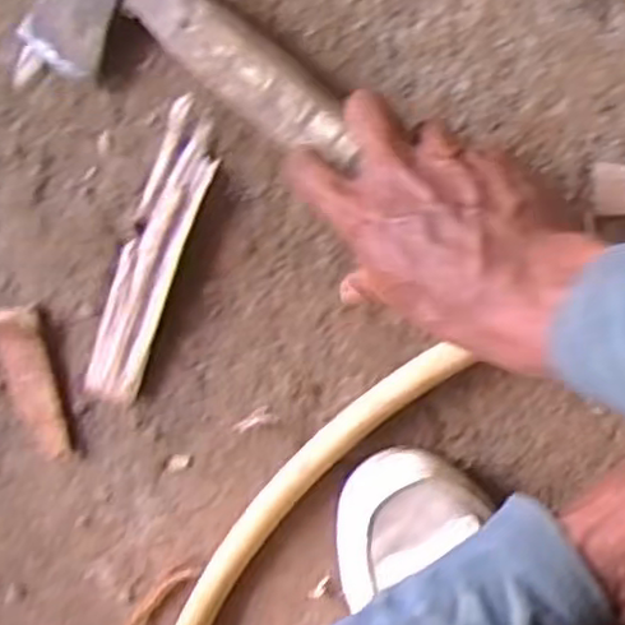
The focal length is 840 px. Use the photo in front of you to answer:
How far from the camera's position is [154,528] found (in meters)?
0.537

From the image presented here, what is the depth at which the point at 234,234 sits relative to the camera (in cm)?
48.4

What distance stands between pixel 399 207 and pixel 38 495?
12.76 inches

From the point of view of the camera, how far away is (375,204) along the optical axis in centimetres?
36.8

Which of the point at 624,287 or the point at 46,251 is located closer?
the point at 624,287

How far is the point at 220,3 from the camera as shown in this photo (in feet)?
1.513

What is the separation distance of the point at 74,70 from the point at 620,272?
13.09 inches

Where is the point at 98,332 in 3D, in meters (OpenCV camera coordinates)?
(-0.123, 0.011, 0.504)

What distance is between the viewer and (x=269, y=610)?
52.6cm

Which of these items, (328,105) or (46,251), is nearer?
(328,105)

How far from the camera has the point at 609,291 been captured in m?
0.277

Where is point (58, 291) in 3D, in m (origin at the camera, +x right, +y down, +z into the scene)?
(-0.148, -0.013, 0.512)

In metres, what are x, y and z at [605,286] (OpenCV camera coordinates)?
(0.101, -0.009, 0.280)

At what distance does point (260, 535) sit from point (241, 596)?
4.9 cm

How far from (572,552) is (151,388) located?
0.889 feet

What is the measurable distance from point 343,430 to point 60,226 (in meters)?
0.203

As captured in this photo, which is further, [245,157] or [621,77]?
[245,157]

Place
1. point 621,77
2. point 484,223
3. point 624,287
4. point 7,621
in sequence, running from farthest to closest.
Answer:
point 7,621 > point 621,77 > point 484,223 > point 624,287

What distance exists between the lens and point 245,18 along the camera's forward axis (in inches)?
17.94

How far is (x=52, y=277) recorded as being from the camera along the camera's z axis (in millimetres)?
509

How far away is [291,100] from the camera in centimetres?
44.6

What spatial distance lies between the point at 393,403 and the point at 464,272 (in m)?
0.142

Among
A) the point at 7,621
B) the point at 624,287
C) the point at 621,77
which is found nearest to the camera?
the point at 624,287
